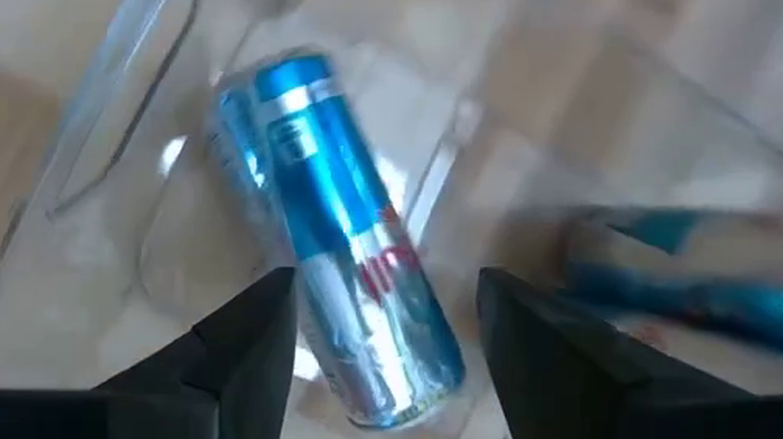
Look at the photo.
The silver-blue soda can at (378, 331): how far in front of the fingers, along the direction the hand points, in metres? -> 0.047 m
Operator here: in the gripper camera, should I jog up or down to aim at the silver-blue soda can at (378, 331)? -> Down
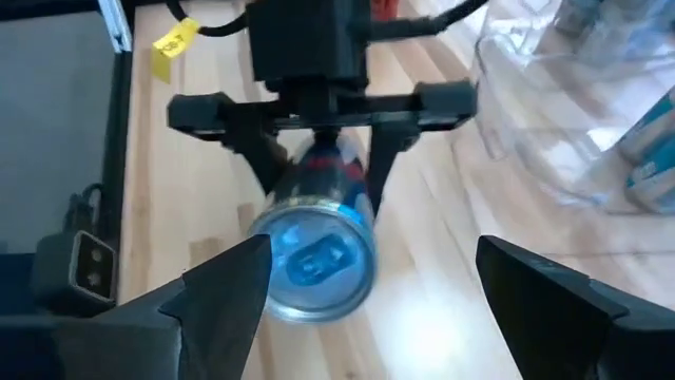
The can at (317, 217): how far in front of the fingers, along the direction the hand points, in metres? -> 0.018 m
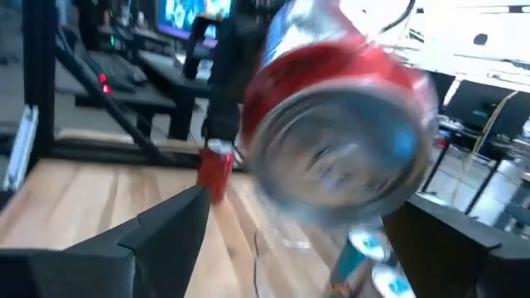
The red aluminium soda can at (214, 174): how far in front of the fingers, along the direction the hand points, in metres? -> 0.395 m
